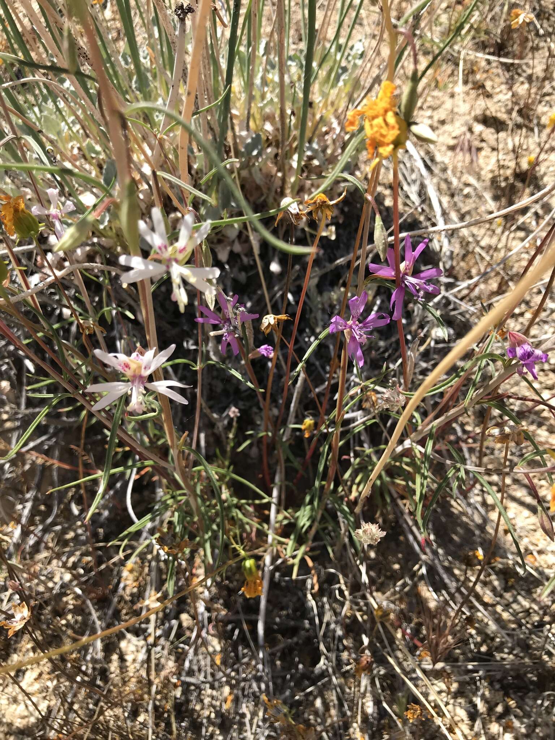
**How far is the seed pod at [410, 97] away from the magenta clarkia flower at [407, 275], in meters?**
0.084 meters

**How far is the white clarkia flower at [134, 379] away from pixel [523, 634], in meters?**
0.237 meters

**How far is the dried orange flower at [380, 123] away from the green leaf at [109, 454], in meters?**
0.125 meters

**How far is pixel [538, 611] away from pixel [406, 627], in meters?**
0.067 meters

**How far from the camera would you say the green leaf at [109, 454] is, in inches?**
7.5 inches

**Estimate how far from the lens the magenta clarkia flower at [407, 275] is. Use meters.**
0.221 meters

